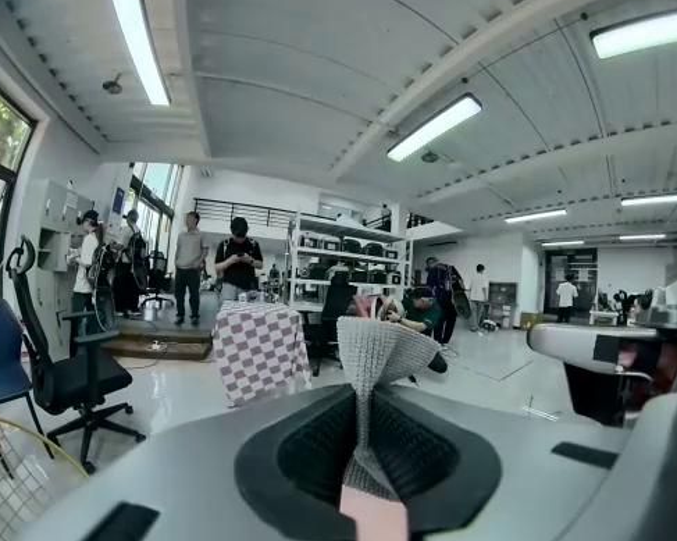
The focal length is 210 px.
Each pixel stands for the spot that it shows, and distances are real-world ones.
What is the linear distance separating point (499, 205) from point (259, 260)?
14.492 ft

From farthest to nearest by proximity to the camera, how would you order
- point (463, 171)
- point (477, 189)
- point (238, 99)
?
1. point (477, 189)
2. point (463, 171)
3. point (238, 99)

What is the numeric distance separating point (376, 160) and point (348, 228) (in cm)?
110.7

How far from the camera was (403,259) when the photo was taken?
344.3 centimetres

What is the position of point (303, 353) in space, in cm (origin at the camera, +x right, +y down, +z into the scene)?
(-28.1, 65.5, 158.7)

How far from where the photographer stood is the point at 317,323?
2.693 metres

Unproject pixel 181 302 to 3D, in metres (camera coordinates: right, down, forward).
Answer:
(-2.254, 0.432, 2.663)

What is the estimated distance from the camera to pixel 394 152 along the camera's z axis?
7.042 ft

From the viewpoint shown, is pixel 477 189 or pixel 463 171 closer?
pixel 463 171

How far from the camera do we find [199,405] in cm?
132.2

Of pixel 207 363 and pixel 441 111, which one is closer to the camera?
pixel 441 111

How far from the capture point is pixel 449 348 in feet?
9.846

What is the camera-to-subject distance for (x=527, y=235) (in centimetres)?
442.9

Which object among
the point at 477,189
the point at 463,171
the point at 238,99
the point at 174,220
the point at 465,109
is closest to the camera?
the point at 465,109

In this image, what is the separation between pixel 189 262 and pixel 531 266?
762.4cm

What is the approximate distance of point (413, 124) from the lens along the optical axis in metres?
2.049

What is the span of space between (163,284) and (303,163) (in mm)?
3822

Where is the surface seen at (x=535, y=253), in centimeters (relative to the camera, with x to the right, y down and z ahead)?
(567.8, -55.8, 462.0)

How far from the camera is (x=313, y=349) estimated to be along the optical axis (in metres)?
2.423

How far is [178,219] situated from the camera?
18.868 feet

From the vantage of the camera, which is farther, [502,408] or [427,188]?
[427,188]

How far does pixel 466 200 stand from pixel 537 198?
137.2cm

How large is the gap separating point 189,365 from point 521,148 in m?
4.663
